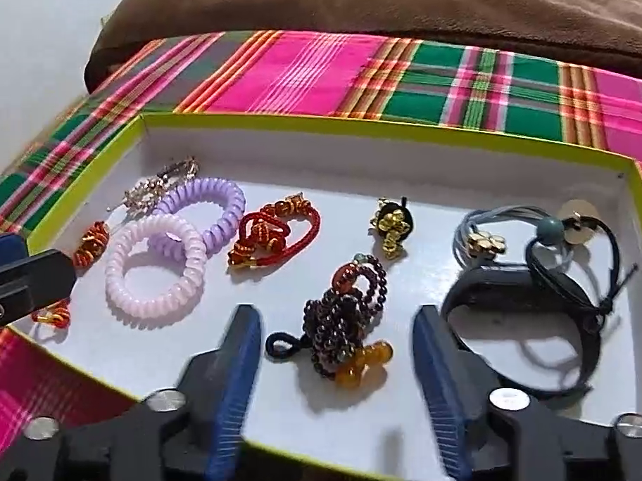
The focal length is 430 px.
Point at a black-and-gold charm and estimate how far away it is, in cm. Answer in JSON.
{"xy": [393, 221], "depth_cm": 18.0}
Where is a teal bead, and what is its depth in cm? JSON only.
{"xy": [549, 230], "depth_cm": 16.9}
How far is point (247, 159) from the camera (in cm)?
23.9
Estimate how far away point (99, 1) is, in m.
1.317
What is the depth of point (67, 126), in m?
0.311
